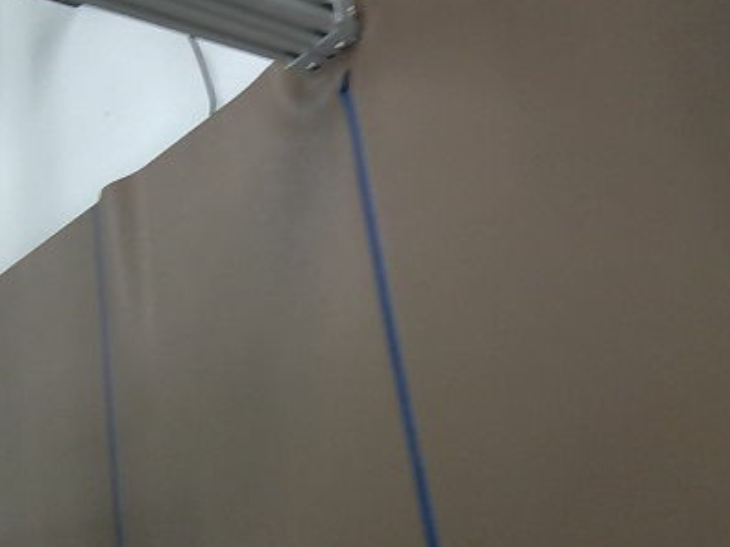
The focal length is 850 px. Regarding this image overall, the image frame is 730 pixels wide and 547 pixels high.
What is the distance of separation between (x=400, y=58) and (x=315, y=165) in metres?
0.115

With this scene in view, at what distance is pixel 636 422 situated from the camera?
1.482ft

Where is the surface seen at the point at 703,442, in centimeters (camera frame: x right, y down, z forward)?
(16.5, 8.2, 42.5)

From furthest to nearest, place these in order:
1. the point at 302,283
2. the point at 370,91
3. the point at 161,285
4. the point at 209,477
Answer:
the point at 161,285
the point at 209,477
the point at 302,283
the point at 370,91

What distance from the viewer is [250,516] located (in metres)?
0.707

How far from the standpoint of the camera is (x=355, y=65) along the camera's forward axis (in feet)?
2.100

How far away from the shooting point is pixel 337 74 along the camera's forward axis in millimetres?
656

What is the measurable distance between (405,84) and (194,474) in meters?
0.401

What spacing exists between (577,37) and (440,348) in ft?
0.692

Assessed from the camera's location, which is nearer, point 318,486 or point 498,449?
point 498,449

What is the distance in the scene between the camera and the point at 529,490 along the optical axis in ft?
1.643

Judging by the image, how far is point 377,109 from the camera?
61.9 centimetres

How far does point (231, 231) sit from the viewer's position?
757mm

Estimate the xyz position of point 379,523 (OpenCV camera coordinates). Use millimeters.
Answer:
(10, 170, 592)

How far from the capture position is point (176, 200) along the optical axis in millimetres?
836

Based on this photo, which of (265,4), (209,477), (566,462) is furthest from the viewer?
(209,477)

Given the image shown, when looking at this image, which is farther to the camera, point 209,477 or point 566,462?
point 209,477

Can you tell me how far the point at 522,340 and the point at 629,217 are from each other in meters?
0.099

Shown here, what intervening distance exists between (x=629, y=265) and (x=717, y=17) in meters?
0.135

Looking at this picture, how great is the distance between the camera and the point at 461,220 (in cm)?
55.3

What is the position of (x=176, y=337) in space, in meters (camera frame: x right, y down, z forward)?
(-0.180, 0.060, 0.818)

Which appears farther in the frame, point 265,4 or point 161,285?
point 161,285

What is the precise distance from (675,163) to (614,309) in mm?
84
